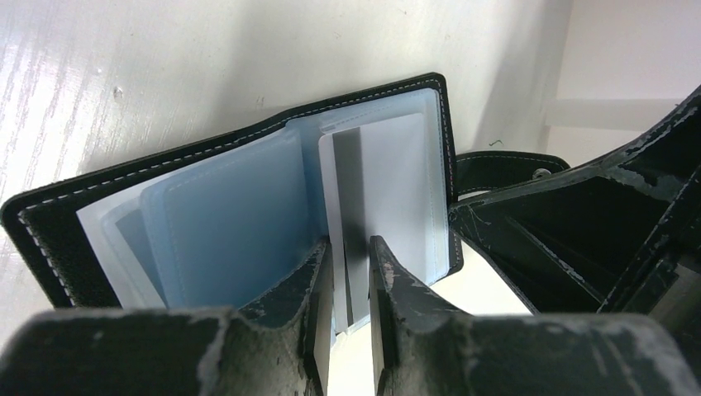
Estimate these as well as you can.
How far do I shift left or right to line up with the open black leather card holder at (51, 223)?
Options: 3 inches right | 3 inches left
3 inches left
